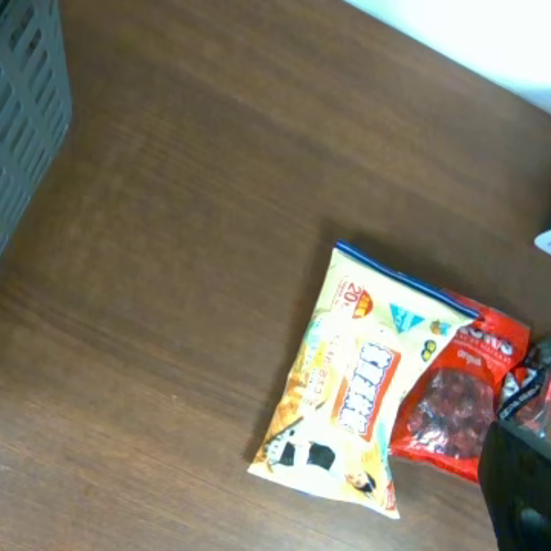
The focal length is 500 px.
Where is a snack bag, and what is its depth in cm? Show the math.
Pixel: (386, 320)
Edge pixels: (322, 496), (407, 277)
Apparent size = sqrt((407 - 322)^2 + (496 - 277)^2) = 235 px
Real size: about 20.5 cm
Distance from the camera = focal length * real size / apparent size = 500 * 20.5 / 235 = 43.6 cm
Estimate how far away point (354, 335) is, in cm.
43.5
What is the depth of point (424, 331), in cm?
43.0
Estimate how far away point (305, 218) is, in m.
0.480
